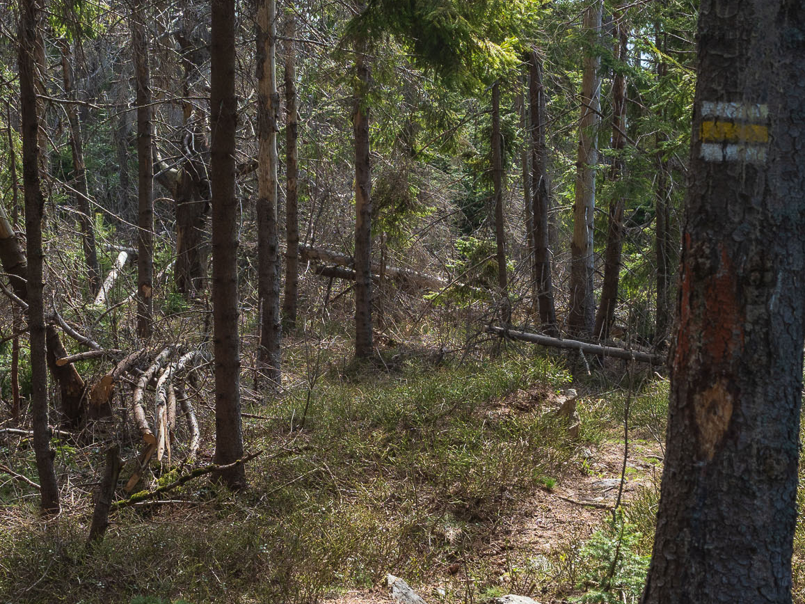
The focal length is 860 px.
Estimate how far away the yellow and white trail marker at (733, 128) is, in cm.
269.7
